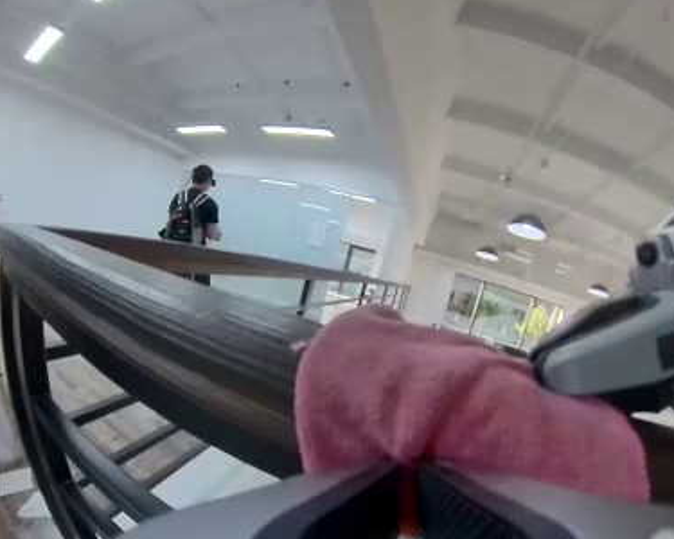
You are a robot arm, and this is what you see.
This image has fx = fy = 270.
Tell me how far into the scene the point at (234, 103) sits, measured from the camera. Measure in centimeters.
473.0 cm
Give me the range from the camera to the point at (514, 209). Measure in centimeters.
491.8 cm
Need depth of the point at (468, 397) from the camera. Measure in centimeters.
10.0 cm
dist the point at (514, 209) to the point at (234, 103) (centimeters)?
570.4 cm
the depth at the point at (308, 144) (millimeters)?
5199 mm
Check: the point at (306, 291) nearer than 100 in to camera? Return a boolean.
true
